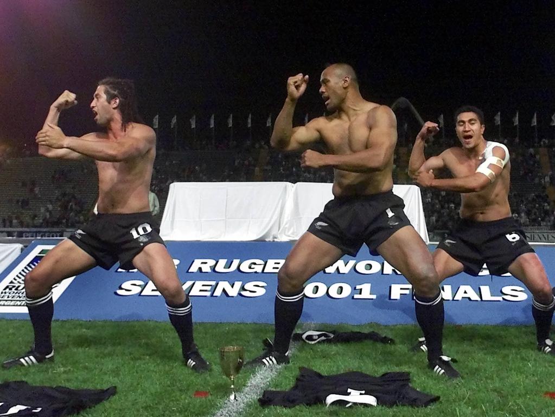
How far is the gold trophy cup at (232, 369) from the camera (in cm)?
330.7
